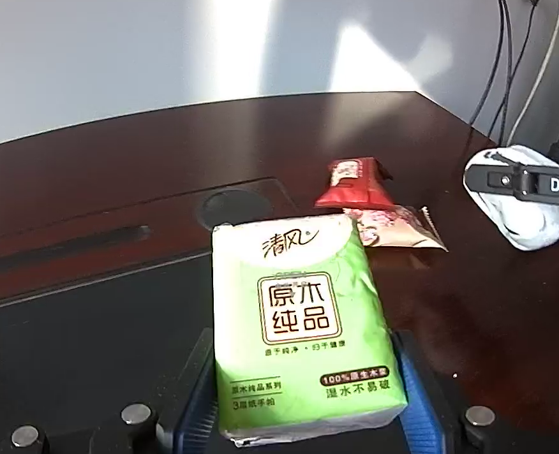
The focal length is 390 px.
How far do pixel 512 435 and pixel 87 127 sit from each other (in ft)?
1.537

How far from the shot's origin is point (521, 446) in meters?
0.059

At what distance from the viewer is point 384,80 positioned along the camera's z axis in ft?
1.874

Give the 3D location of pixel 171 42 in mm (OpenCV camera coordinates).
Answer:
(-127, -213, 406)

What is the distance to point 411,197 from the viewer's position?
35.4 centimetres

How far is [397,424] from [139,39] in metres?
0.437

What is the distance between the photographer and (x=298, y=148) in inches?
15.89

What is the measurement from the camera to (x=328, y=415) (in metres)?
0.090

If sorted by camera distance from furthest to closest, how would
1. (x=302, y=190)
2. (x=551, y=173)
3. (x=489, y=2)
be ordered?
(x=489, y=2) → (x=302, y=190) → (x=551, y=173)

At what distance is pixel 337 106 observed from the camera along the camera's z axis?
0.507 meters

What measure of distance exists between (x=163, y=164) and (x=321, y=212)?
6.15 inches

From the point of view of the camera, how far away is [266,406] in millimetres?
92

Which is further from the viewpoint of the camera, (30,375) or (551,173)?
(30,375)

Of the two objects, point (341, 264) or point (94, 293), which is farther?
point (94, 293)

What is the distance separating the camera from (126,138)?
392 mm

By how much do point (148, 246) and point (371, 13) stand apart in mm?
442

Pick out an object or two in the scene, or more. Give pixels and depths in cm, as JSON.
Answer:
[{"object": "green tissue pack", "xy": [301, 327], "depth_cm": 10.4}, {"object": "pink-patterned sachet", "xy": [397, 228], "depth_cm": 28.2}, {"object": "round grommet", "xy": [231, 206], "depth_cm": 31.4}, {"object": "black desk mat", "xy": [14, 372], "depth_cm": 17.9}, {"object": "red snack packet", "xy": [353, 194], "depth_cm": 29.6}]

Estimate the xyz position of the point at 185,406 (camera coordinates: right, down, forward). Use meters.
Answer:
(-0.022, 0.040, 0.081)
